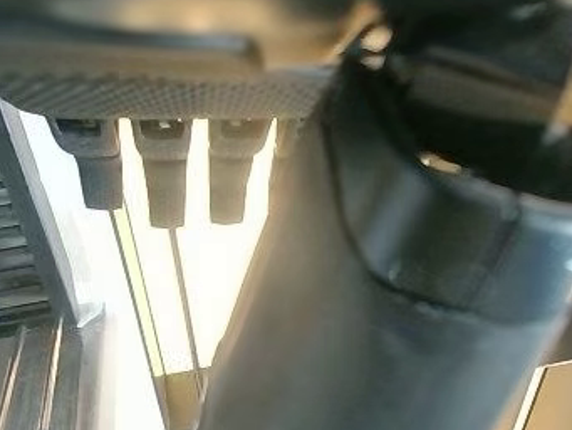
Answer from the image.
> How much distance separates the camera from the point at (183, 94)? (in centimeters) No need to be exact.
approximately 7 centimeters
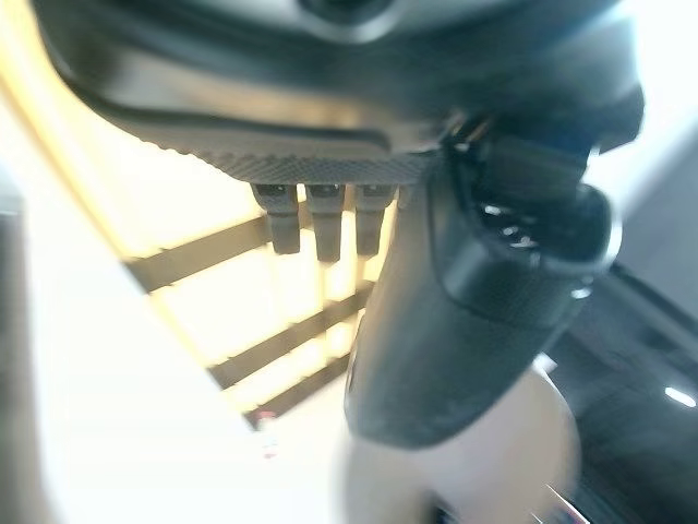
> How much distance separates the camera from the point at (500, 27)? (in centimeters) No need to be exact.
approximately 4 centimeters
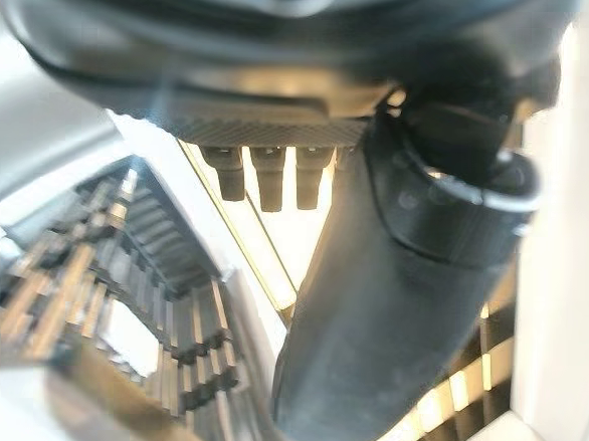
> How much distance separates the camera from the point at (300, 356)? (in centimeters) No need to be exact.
approximately 7 centimeters
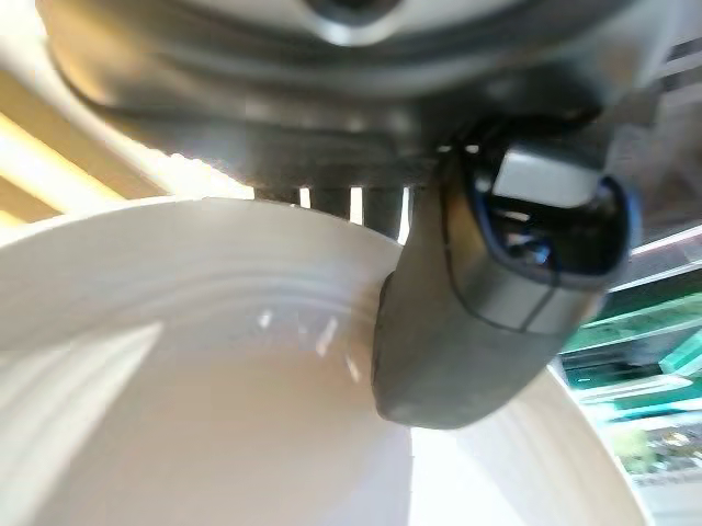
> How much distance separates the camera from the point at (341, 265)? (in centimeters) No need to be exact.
approximately 8 centimeters
